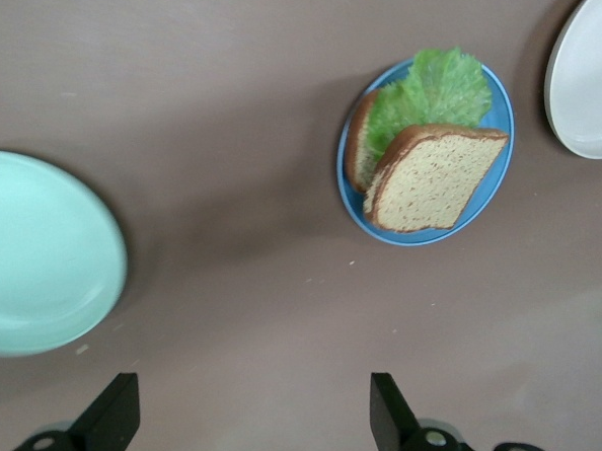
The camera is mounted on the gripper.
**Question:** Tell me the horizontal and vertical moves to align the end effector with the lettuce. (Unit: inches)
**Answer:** right by 6.3, then up by 6.8

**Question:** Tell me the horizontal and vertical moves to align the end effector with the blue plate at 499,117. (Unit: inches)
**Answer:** right by 9.5, then up by 6.4

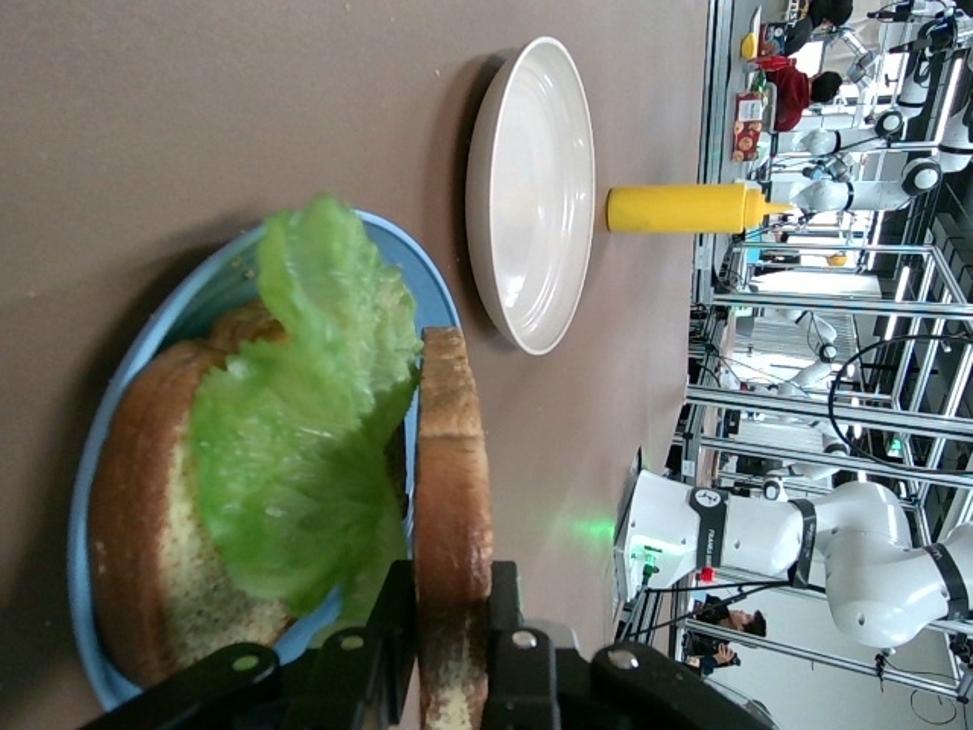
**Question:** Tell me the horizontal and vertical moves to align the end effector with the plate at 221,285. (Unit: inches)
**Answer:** left by 2.8, then up by 3.4

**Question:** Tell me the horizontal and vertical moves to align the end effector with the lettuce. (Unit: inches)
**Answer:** left by 1.7, then up by 1.9

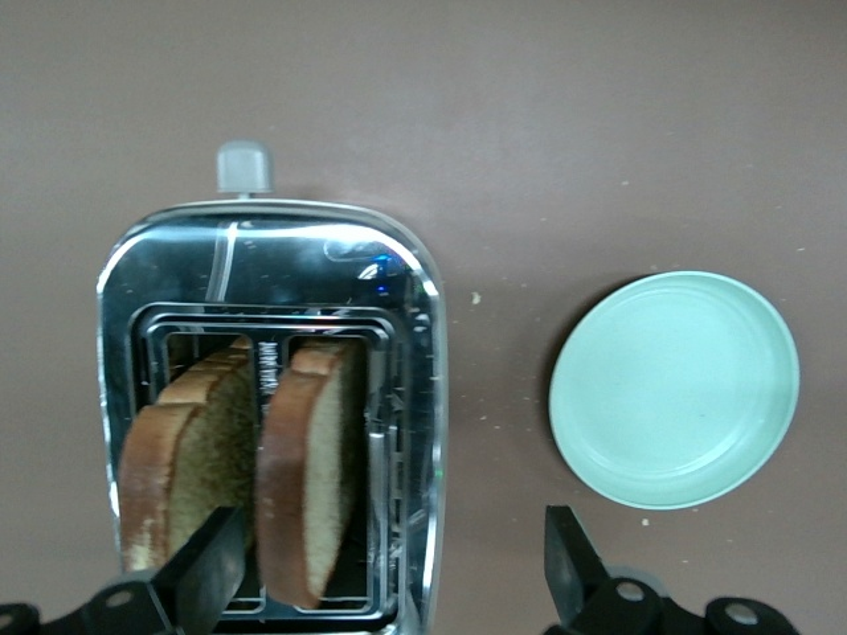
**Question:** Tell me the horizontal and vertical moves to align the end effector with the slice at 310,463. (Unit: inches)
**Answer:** left by 1.4, then up by 0.2

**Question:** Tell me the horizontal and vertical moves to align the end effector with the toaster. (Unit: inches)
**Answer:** left by 2.1, then up by 3.1

